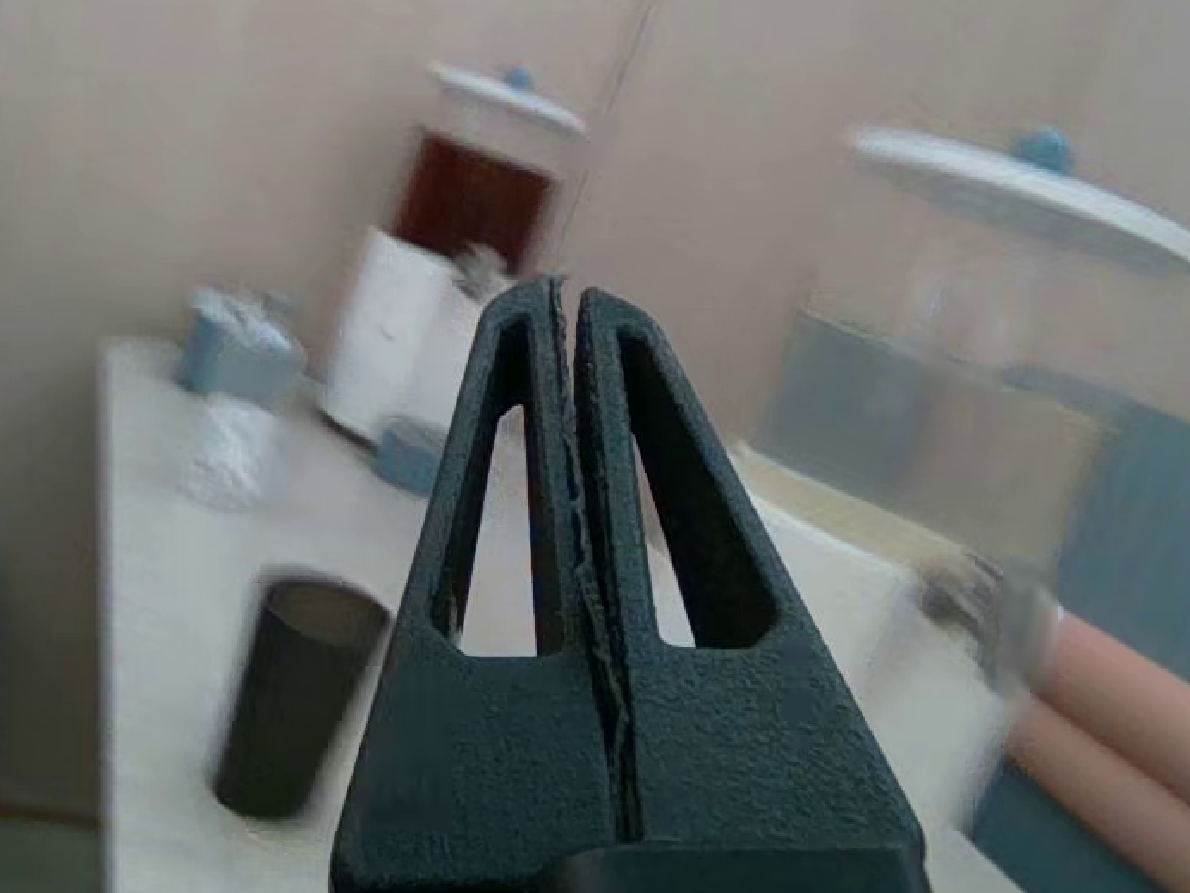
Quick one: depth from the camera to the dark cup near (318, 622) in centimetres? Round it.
63
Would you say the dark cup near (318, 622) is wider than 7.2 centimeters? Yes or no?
No.
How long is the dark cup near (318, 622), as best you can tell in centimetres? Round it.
13
